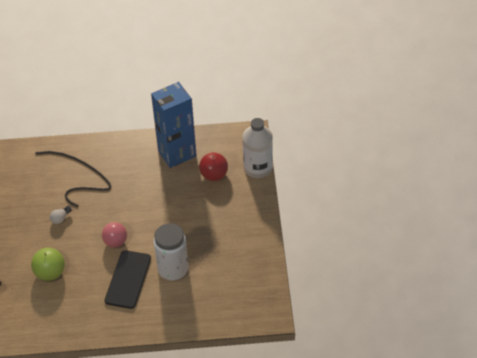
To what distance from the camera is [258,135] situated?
2.45 m

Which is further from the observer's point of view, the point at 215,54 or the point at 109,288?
the point at 215,54

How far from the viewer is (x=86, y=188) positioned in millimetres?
2527

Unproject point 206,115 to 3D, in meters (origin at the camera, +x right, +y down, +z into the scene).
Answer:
(-0.105, -0.210, 3.585)

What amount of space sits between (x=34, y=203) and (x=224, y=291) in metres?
0.51

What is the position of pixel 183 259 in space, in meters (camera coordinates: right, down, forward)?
(-0.117, 0.171, 2.322)

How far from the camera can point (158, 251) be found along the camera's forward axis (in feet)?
7.52

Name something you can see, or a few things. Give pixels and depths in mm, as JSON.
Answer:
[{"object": "box", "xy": [174, 124], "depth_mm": 2459}, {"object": "ball", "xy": [114, 235], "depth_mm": 2384}]

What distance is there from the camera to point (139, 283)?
235.5 cm

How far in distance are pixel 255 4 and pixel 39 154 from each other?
5.023ft

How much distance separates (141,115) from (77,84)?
0.880 feet

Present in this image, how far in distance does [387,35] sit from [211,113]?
0.71m

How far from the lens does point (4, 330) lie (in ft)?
7.53

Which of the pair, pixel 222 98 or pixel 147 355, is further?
pixel 222 98

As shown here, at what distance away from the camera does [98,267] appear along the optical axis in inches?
94.20

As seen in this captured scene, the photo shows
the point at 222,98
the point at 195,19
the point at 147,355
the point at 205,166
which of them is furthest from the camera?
the point at 195,19

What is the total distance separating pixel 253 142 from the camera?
2.46m

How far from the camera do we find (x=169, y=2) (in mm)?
3936
